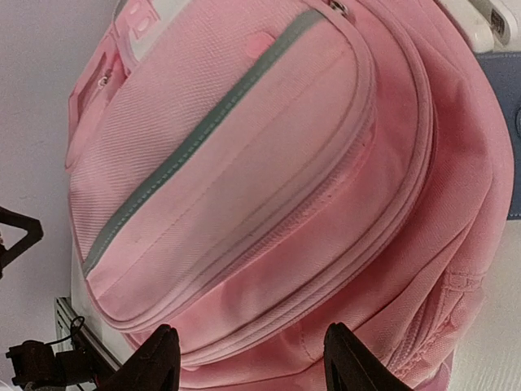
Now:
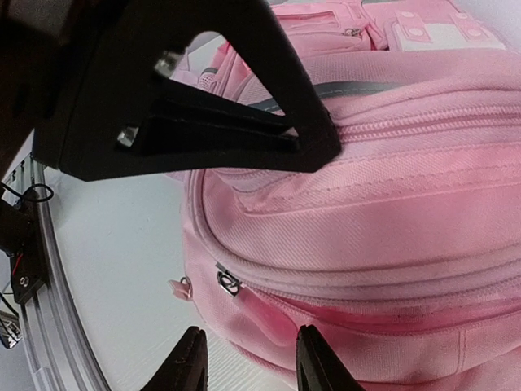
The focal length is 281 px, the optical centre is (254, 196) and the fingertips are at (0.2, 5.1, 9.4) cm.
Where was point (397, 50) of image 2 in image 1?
[134, 65]
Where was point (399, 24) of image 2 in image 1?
[131, 28]
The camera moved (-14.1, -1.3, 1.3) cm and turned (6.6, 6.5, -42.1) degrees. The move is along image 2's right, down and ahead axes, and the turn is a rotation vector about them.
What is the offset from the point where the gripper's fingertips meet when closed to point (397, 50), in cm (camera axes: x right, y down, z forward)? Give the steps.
In image 1: (134, 65)
Lens distortion: too large to triangulate
Estimated depth ≈ 17.9 cm
Right of the camera ≈ 11.1 cm
Down from the camera ≈ -11.4 cm
Offset = (right, down, depth) - fingertips = (11.1, -11.4, 17.9) - (0.2, 5.1, 9.4) = (10.9, -16.5, 8.5) cm
Would the fingertips close on that exact spot? no
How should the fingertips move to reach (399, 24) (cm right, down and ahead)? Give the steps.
In image 1: (131, 28)
Lens distortion: too large to triangulate
Estimated depth ≈ 19.5 cm
Right of the camera ≈ 12.9 cm
Down from the camera ≈ -15.3 cm
Offset = (right, down, depth) - fingertips = (12.9, -15.3, 19.5) - (0.2, 5.1, 9.4) = (12.7, -20.4, 10.1) cm
Would the fingertips close on that exact spot? no
